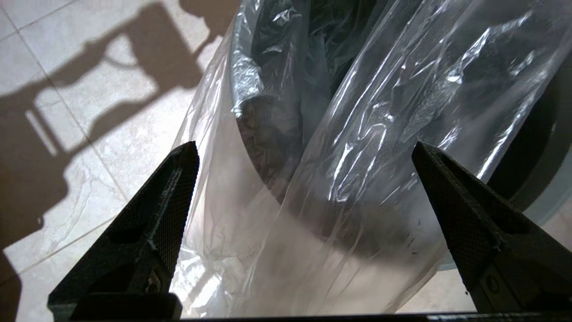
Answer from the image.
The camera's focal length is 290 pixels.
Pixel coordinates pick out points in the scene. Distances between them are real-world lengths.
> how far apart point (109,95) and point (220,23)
About 8.0 inches
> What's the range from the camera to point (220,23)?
About 17.8 inches
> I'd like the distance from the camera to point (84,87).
About 17.1 inches
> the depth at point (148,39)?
About 17.4 inches
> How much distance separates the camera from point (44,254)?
About 16.9 inches
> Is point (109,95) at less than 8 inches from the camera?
No
